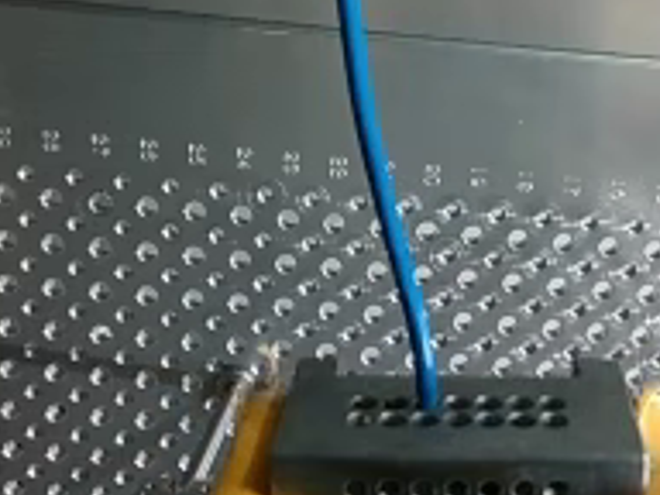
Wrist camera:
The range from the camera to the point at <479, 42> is 16.6 inches.
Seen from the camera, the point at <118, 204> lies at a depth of 17.9 inches.
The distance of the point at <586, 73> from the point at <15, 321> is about 10.6 inches.
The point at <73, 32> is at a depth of 17.2 inches.
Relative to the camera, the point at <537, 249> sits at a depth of 17.4 inches.
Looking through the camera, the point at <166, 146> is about 17.6 inches away.
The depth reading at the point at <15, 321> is 18.7 inches.
